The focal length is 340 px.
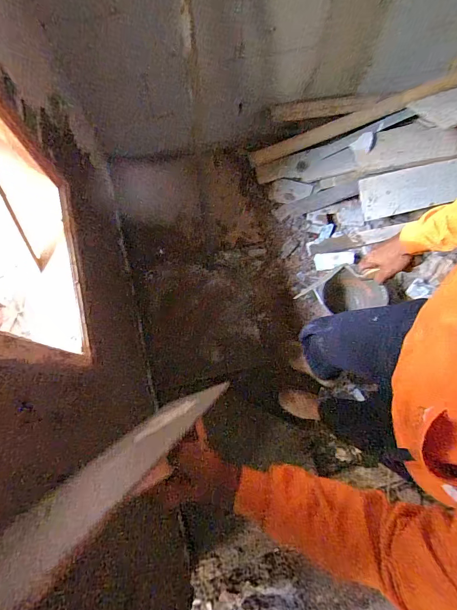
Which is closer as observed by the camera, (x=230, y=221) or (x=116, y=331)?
(x=116, y=331)

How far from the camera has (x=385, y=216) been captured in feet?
4.246

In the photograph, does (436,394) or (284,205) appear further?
(284,205)

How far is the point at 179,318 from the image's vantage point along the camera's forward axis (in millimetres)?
1385

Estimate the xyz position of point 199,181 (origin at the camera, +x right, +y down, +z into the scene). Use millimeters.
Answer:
(-123, -523, 1433)

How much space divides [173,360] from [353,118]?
118.0cm

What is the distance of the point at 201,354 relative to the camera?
1.375m

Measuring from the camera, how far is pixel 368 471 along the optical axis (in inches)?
48.97

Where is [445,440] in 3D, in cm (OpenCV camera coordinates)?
(19.3, 12.1, 30.2)

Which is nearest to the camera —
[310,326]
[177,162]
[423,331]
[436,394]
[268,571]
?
[436,394]

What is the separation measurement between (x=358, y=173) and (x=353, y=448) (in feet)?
3.486

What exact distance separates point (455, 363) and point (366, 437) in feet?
3.570

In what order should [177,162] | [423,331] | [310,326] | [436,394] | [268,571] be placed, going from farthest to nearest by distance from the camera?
[177,162] > [268,571] > [310,326] > [423,331] > [436,394]

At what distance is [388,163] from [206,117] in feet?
2.380

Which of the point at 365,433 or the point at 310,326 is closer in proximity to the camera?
the point at 310,326

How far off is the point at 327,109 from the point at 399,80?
25.4 centimetres

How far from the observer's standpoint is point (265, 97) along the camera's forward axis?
1269 mm

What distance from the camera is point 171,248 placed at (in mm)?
1420

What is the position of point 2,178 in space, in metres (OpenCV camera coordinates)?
(-0.423, -0.236, 0.632)

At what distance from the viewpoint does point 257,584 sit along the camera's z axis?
1167mm

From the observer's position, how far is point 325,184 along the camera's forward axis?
4.524ft

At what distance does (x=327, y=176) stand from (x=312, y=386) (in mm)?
846

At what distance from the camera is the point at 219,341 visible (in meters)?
1.393
